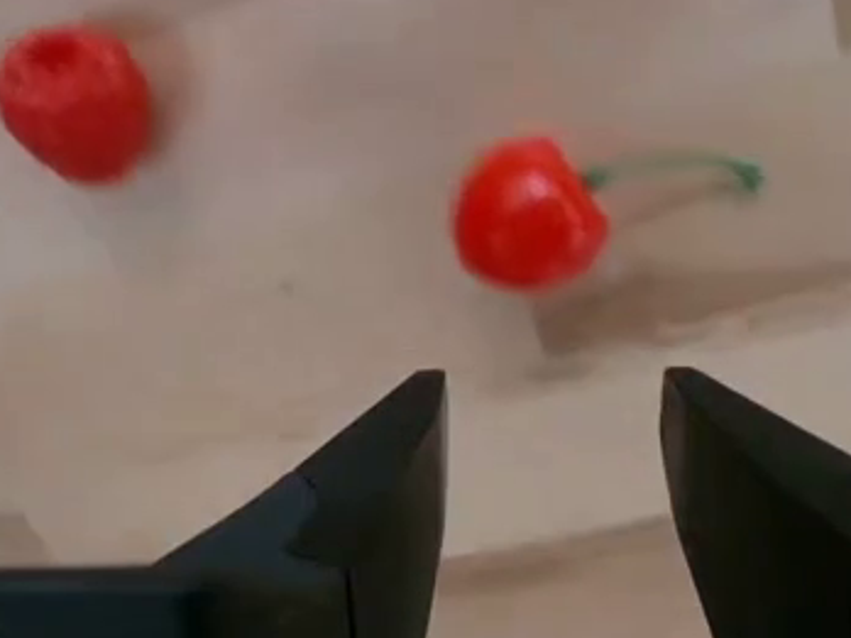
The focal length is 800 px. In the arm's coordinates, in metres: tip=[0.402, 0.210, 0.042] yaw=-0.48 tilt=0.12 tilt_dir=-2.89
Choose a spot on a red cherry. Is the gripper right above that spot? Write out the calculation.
Red cherry: pixel (526, 213)
Where the gripper would land: (569, 263)
Gap right in the image ≈ -0.007 m
Gap up in the image ≈ 0.016 m
Image right, in the arm's axes = (cos(yaw), sin(yaw)) = (cos(-0.48), sin(-0.48)) = (0.887, -0.462)
Image up, in the arm's axes = (-sin(yaw), cos(yaw)) = (0.462, 0.887)
Move = gap right × image right + gap up × image up = -0.007 × (0.887, -0.462) + 0.016 × (0.462, 0.887) = (0.001, 0.017) m
Goal = tip + move = (0.402, 0.210) + (0.001, 0.017) = (0.403, 0.227) m
Length of the move = √(0.001² + 0.017²) = 0.017 m
Lined up (within 0.02 m)? 0.017 < 0.02, so yes
